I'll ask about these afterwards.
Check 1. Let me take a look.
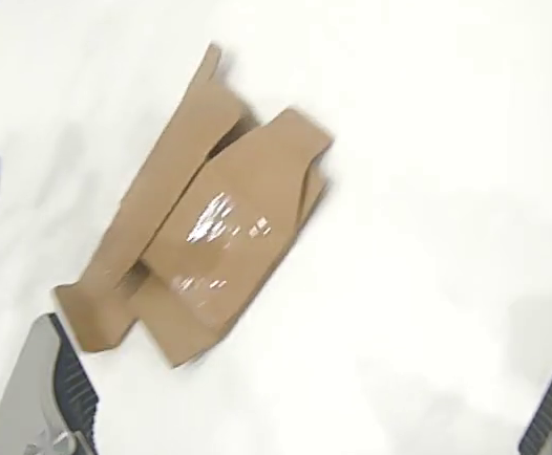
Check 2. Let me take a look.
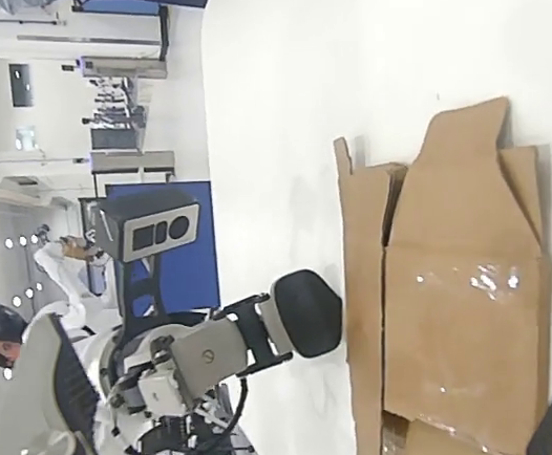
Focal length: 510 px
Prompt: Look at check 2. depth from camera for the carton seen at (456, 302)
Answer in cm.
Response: 19.8

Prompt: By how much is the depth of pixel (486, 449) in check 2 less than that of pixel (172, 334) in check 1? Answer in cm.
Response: 12.9

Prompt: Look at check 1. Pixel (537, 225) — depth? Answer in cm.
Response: 20.9

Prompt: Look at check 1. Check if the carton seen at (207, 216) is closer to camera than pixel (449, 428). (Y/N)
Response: N

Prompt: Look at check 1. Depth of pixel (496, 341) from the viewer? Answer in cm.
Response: 20.5

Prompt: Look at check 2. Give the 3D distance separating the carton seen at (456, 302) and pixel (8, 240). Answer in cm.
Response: 722.3

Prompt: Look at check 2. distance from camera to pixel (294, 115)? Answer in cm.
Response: 41.1

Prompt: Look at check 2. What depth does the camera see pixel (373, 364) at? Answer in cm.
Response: 25.9

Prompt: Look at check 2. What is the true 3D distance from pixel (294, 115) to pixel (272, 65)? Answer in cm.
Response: 7.4

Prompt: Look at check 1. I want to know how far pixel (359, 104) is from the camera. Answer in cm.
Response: 28.6

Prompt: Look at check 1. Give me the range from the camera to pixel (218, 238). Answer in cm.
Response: 30.5

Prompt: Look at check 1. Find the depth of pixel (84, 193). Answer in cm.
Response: 44.9

